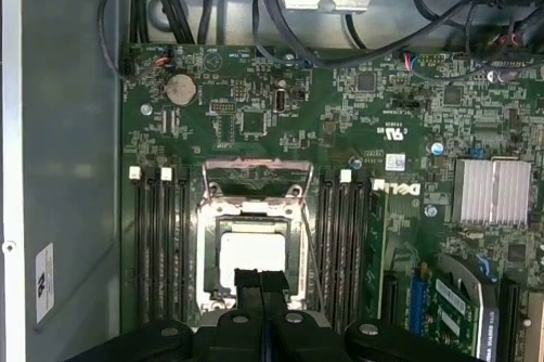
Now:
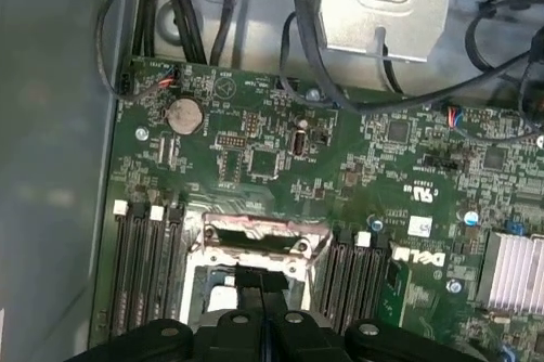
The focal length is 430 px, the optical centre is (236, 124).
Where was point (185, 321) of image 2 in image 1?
[202, 268]
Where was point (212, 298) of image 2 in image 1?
[223, 244]
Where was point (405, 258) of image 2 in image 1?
[386, 190]
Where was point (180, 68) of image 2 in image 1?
[172, 49]
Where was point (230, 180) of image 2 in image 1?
[226, 140]
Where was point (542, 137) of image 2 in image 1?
[491, 72]
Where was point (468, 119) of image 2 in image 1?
[425, 64]
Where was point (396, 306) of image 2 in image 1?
[379, 229]
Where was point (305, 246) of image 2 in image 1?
[298, 191]
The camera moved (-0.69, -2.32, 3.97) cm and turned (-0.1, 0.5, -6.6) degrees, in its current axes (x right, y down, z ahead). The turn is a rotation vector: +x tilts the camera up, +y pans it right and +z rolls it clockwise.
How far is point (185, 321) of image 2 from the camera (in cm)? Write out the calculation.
Same point in image 1: (202, 268)
Lens distortion: small
Corrected for the turn = (202, 268) rotated by (0.1, -0.5, 6.6) degrees = (182, 262)
Shift in y = 262 − 321 = -59 px
Pixels from centre = 262 − 124 = 138 px
Depth = (focal length × move down − pixels from centre × move ahead) / shift = (430 × (-2.32) − 138 × 3.97) / (-59) = (-997.6 − 547.86) / (-59) = -1545.46 / (-59) = 26.2 cm
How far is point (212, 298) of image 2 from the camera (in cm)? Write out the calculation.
Same point in image 1: (223, 244)
Lens distortion: small
Corrected for the turn = (223, 244) rotated by (0.1, -0.5, 6.6) degrees = (206, 241)
Shift in y = 241 − 298 = -57 px
Pixels from centre = 241 − 124 = 117 px
Depth = (focal length × move down − pixels from centre × move ahead) / shift = (430 × (-2.32) − 117 × 3.97) / (-57) = (-997.6 − 464.49) / (-57) = -1462.09 / (-57) = 25.7 cm
